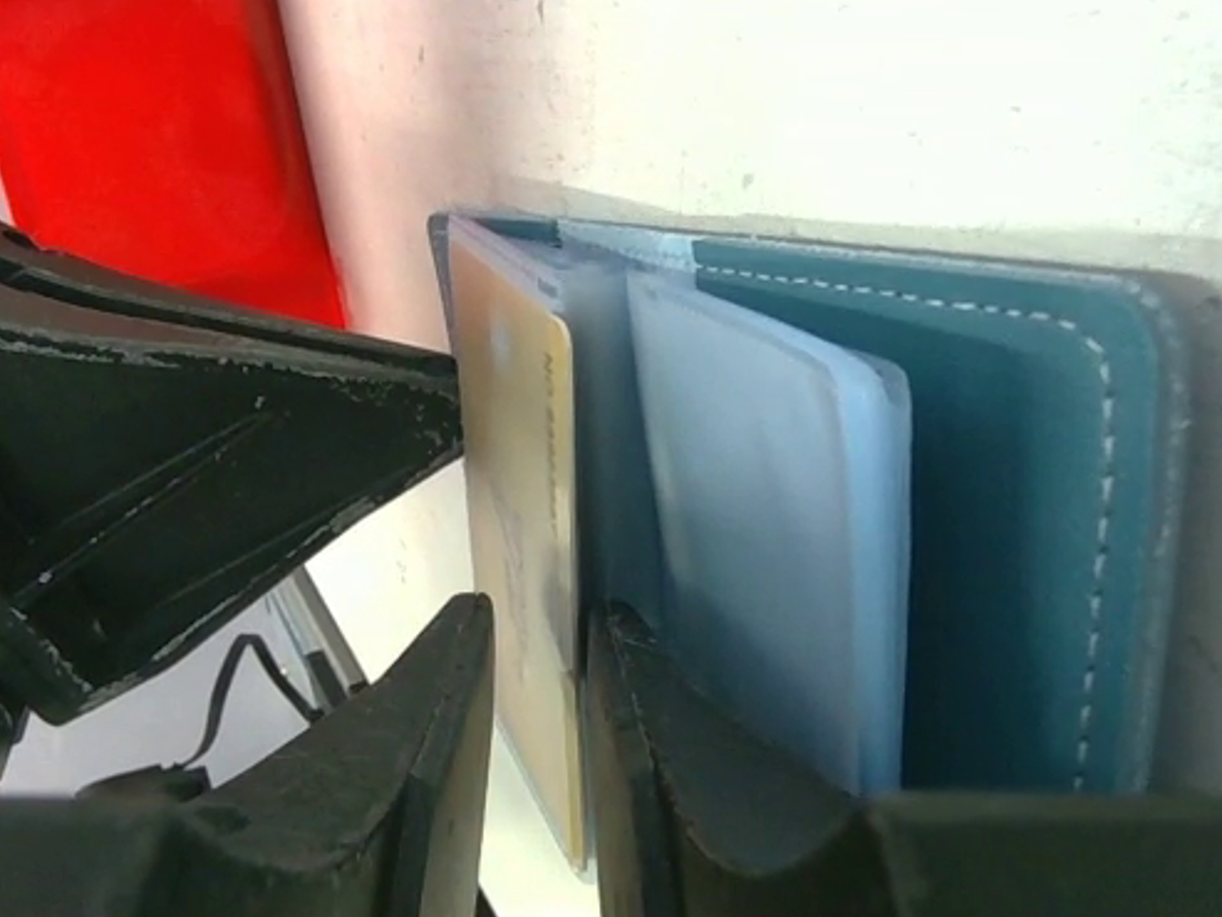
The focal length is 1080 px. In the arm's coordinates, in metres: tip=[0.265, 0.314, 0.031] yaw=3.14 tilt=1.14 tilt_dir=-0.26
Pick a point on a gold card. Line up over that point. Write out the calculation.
Gold card: pixel (516, 469)
Spot straight below the gripper: (550, 618)
Error right in the image ≈ -0.015 m
Error up in the image ≈ 0.015 m
Image right, in the arm's axes = (cos(yaw), sin(yaw)) = (cos(3.14), sin(3.14)) = (-1.000, 0.002)
Image up, in the arm's axes = (-sin(yaw), cos(yaw)) = (-0.002, -1.000)
Move = error right · image right + error up · image up = -0.015 · (-1.000, 0.002) + 0.015 · (-0.002, -1.000) = (0.015, -0.015) m
Target = tip + move = (0.265, 0.314) + (0.015, -0.015) = (0.280, 0.299) m
Length of the move = √(0.015² + (-0.015)²) = 0.021 m
Lined up to begin with (within 0.02 m)? 0.021 ≥ 0.02, so no
